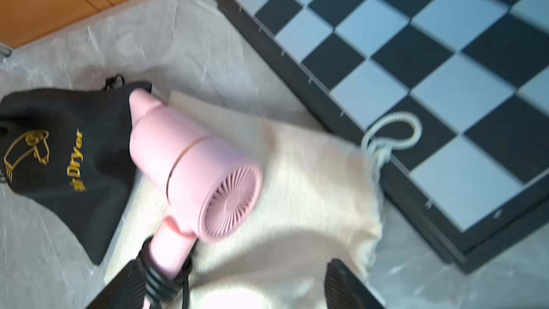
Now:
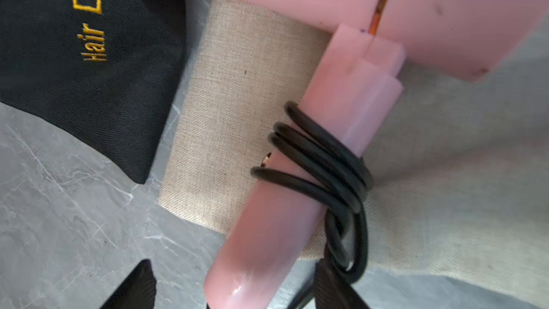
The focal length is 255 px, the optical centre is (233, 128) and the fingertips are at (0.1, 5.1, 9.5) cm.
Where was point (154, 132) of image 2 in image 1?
[108, 235]
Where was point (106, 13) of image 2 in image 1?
[81, 177]
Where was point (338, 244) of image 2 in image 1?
out of view
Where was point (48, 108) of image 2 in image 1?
[58, 210]
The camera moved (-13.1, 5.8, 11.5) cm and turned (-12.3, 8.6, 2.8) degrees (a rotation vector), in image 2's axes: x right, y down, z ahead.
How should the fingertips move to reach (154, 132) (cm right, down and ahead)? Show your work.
In image 1: (108, 235)
Lens distortion: small
Corrected for the turn = (108, 235) rotated by (12.3, -8.6, -2.8) degrees = (72, 188)
Disparity in x = 72 − 154 = -82 px
Pixels from centre = 72 − 233 = -161 px
Depth = (focal length × move right − pixels from centre × move ahead) / disparity = (255 × (-13.1) − (-161) × 11.5) / (-82) = (-3340.5 − (-1851.5)) / (-82) = -1489 / (-82) = 18.2 cm
Right of the camera = (x − centre x) × depth / focal length = (154 − 233) × 18.2 / 255 = -5.6 cm
Down from the camera = (y − centre y) × depth / focal length = (132 − 128) × 18.2 / 255 = 0.3 cm
From the fingertips = (right, down, depth) − fingertips = (-5.6, 0.3, 18.2) − (0.1, 5.1, 9.5) = (-5.7, -4.8, 8.7) cm
Would closing now pinch that exact spot? no
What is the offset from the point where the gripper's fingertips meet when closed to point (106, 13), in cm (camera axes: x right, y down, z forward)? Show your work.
In image 1: (81, 177)
Lens distortion: small, but non-square pixels can throw off triangulation
Depth ≈ 13.5 cm
Right of the camera ≈ -6.8 cm
Down from the camera ≈ -5.7 cm
From the fingertips = (right, down, depth) − fingertips = (-6.8, -5.7, 13.5) − (0.1, 5.1, 9.5) = (-6.9, -10.8, 4.0) cm
Would closing now pinch that exact spot? no
